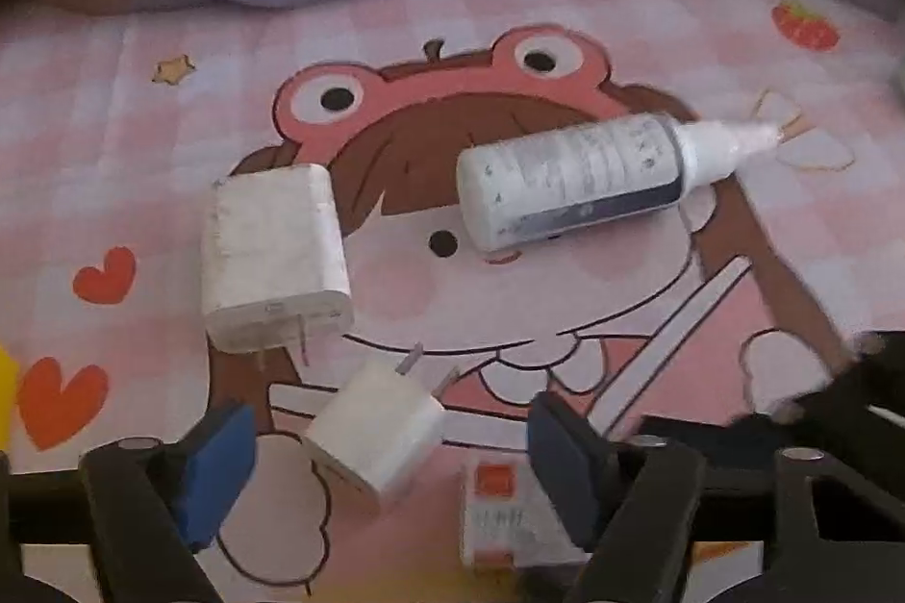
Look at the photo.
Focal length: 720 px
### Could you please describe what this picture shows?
A gripper is positioned over a pink and white cloth with a cartoon girl printed on it, where two white plug-in chargers, a white bottle and a small red and white item are lying.

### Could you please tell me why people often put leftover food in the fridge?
The cold slows the growth of bacteria, so the food stays safe to eat for longer.

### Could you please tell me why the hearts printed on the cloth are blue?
The hearts printed on the cloth are actually red, not blue.

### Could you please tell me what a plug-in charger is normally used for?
It is normally used to supply power from a wall outlet to charge devices such as phones.

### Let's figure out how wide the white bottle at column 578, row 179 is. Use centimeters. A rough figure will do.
~3 cm

